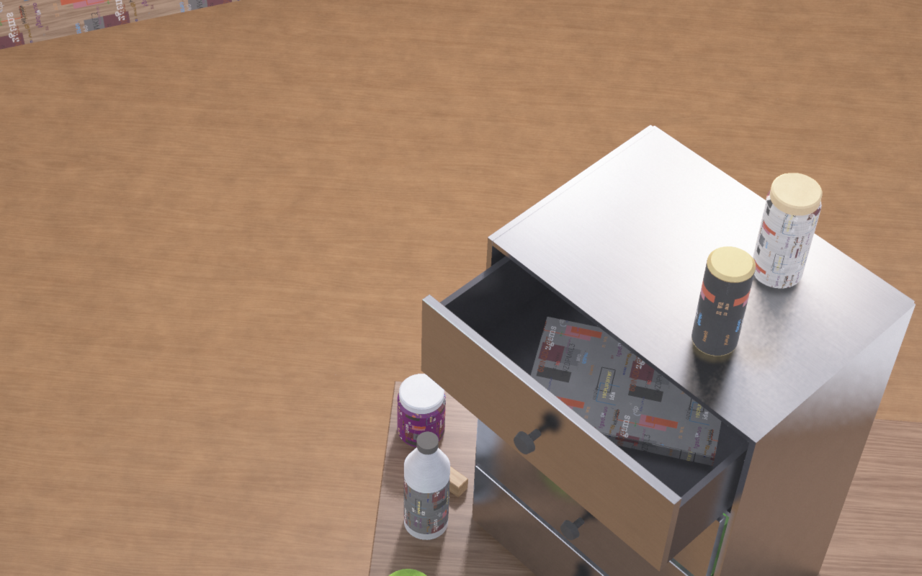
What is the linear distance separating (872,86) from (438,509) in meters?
2.492

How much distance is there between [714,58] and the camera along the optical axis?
442.5 centimetres

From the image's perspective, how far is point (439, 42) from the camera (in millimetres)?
4440

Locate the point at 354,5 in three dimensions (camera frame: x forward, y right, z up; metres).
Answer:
(4.535, -0.296, 0.788)

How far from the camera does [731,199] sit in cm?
201.6

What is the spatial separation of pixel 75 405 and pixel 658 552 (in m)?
2.077

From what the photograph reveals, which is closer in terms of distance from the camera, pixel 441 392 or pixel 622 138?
pixel 441 392

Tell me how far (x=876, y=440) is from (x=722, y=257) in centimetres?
87.1

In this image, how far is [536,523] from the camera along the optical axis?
223.8cm

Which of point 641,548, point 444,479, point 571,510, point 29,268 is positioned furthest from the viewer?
point 29,268

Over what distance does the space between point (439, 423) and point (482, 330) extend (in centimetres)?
43.7

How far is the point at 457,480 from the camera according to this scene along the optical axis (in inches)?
94.98

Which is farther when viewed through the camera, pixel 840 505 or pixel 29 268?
pixel 29 268

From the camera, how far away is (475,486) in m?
2.323

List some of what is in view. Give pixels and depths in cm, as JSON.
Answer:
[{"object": "book", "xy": [622, 394], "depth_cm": 196.8}]

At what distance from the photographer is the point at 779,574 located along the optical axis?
2184 mm

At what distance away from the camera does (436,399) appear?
7.933ft

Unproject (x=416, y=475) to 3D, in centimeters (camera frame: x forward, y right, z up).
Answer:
(226.7, -6.2, -26.1)
